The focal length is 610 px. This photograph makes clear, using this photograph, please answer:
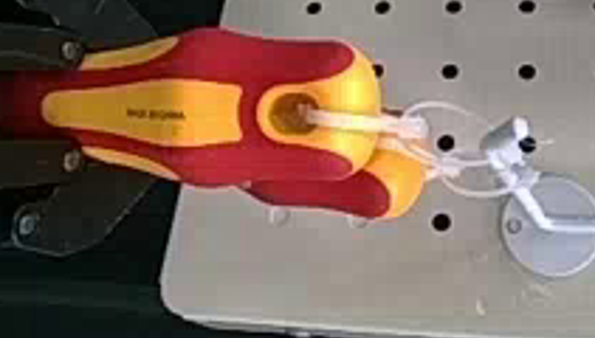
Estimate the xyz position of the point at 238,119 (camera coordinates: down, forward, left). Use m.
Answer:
(-0.010, 0.120, 0.011)

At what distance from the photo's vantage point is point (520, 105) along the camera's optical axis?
212 millimetres

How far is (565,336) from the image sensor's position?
7.34 inches

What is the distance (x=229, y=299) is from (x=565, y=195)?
119 mm

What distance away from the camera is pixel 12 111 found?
13.8cm

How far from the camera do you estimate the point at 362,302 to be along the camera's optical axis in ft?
0.69

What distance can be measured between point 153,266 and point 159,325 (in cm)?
2.2

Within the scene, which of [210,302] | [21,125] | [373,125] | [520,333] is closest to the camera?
[373,125]

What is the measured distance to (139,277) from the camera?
251 mm

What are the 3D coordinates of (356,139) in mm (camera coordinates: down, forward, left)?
(-6, 117, -12)

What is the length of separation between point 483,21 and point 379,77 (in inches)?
1.83

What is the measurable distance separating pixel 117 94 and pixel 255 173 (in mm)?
31

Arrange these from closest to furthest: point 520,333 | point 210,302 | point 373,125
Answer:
point 373,125 → point 520,333 → point 210,302

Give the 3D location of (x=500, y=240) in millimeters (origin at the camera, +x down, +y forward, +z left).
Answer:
(25, 200, -68)

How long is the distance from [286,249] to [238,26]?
0.10 metres

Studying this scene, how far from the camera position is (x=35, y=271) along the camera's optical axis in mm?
265

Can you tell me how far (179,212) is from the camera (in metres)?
0.24

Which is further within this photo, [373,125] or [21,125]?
[21,125]

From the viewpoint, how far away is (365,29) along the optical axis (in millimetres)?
241

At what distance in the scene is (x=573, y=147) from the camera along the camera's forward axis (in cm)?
20.1

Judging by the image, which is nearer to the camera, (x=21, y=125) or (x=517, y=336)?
(x=21, y=125)

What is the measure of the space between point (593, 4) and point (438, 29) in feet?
0.20

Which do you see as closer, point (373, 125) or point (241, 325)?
point (373, 125)
